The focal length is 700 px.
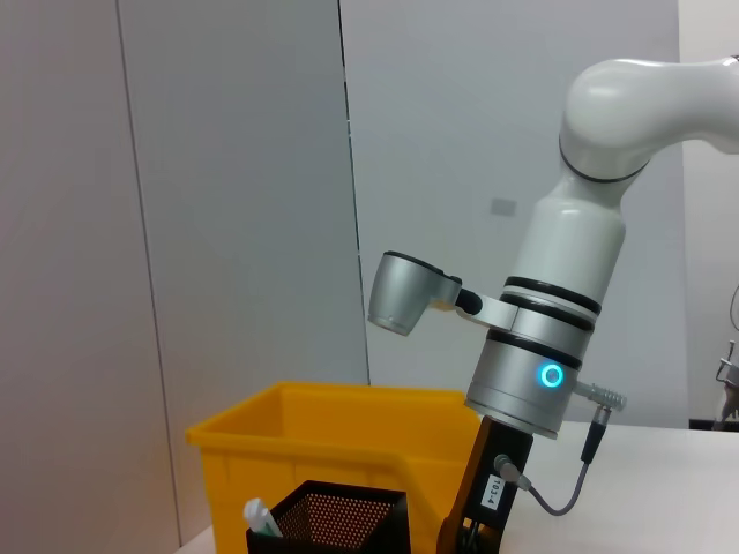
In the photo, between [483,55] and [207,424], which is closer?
[207,424]

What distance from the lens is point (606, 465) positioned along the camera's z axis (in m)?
0.72

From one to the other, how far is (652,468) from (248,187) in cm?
49.2

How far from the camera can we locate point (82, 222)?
0.52 m

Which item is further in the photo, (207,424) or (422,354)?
(422,354)

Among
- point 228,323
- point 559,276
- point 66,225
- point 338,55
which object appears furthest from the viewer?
point 338,55

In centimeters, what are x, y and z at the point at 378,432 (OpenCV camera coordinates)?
(1.5, 13.5, 62.5)

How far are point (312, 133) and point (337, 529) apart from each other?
0.52 meters

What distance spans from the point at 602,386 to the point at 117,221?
2.002 feet

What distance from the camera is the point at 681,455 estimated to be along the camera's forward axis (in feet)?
2.38

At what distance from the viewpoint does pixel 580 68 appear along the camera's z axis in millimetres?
826

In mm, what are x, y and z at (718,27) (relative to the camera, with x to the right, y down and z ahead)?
(1189, -844, 2362)

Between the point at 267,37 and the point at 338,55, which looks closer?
the point at 267,37

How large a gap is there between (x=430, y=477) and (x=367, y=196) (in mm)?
443

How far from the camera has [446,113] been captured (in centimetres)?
88.8

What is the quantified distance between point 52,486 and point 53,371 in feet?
0.27

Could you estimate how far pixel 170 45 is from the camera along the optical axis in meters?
0.62

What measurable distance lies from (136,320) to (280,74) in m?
0.35

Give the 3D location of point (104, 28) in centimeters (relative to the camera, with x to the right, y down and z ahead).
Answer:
(-19.9, -19.5, 54.9)

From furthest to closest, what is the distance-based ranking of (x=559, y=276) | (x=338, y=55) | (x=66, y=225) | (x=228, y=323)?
(x=338, y=55) → (x=228, y=323) → (x=66, y=225) → (x=559, y=276)

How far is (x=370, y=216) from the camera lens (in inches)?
37.26

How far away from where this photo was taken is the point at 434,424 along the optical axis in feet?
1.97

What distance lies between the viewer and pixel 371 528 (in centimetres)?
44.4
